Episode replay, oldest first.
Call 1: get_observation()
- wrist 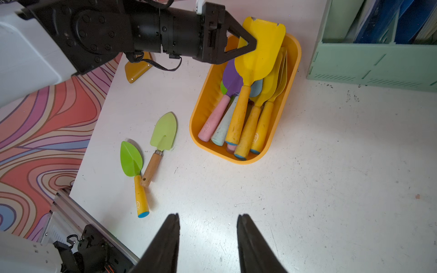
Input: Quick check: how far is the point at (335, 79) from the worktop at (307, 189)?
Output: Approx. 7.9 in
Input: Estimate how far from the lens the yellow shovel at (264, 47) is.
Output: Approx. 10.4 in
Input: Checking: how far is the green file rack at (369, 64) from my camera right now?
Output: Approx. 9.4 in
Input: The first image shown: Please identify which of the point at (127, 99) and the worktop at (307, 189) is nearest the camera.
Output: The worktop at (307, 189)
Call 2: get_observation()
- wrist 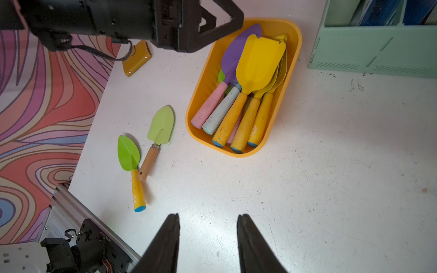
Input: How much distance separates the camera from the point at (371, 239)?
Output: Approx. 8.9 in
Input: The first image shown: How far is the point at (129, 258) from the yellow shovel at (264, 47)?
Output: Approx. 21.1 in
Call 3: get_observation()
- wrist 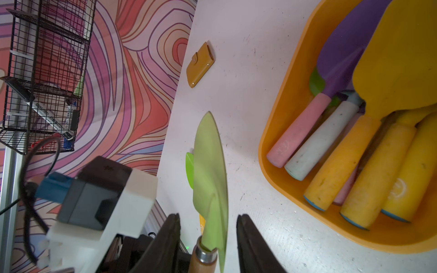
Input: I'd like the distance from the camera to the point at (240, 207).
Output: Approx. 12.3 in
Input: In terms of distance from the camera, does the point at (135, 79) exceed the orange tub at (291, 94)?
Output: Yes
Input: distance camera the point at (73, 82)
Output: Approx. 16.5 in
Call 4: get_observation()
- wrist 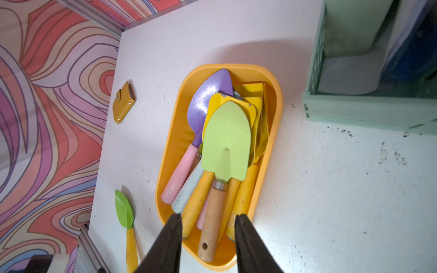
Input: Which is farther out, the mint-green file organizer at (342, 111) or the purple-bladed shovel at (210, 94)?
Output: The purple-bladed shovel
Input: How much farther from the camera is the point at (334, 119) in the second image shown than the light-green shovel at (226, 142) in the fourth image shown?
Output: 2.5 in
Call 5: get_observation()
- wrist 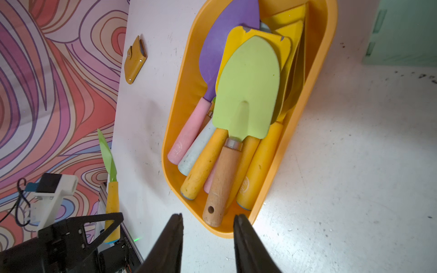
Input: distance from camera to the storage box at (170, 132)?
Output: Approx. 9.6 in
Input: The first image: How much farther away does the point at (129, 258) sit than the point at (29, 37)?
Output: Approx. 9.8 in
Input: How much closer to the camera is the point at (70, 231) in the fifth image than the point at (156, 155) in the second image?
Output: 6.5 in
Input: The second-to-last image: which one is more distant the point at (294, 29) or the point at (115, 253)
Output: The point at (115, 253)
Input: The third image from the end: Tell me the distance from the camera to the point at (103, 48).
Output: Approx. 18.2 in
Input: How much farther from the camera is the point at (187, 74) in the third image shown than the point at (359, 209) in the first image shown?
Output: 9.8 in
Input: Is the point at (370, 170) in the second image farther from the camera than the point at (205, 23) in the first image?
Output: Yes
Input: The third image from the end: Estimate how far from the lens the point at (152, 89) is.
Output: Approx. 22.9 in
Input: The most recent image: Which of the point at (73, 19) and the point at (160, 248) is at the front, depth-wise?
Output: The point at (160, 248)
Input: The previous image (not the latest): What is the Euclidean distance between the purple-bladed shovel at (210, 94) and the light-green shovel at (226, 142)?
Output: Approx. 2.8 in
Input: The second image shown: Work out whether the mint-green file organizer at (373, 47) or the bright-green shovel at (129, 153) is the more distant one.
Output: The bright-green shovel
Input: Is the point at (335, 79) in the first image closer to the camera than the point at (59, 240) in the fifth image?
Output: No
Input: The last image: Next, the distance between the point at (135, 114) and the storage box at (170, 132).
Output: Approx. 10.7 in
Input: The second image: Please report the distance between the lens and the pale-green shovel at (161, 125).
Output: Approx. 16.3 in
